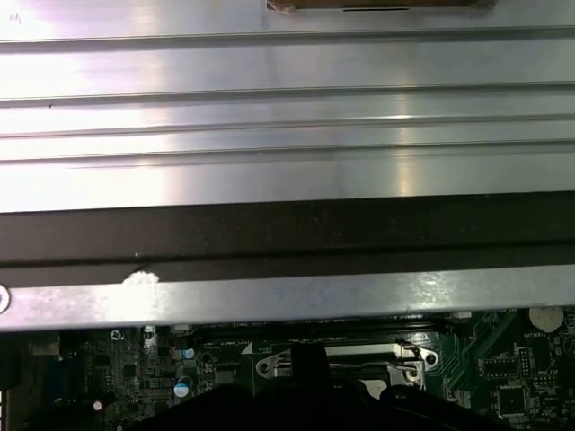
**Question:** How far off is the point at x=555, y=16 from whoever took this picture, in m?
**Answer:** About 0.239 m from the camera.

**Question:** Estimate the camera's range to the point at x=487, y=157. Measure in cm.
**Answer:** That's 23.6 cm.

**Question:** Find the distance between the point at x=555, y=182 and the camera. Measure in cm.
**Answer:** Depth: 23.4 cm.

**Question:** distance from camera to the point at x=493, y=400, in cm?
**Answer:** It's about 19.9 cm away.

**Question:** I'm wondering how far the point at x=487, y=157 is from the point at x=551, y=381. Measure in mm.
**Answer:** Approximately 140 mm.

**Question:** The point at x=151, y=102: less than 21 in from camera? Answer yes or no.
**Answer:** yes

